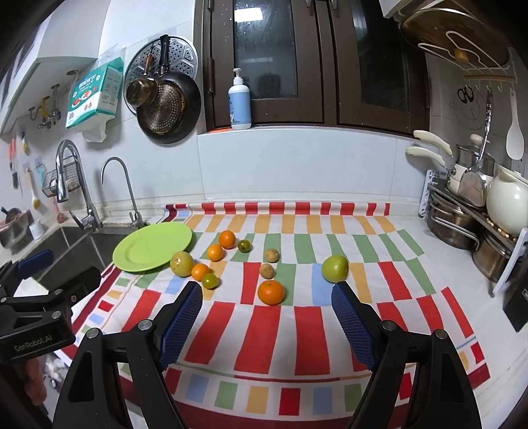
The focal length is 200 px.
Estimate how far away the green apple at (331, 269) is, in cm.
34.5
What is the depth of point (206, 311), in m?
0.298
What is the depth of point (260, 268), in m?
0.365
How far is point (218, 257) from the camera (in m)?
0.407
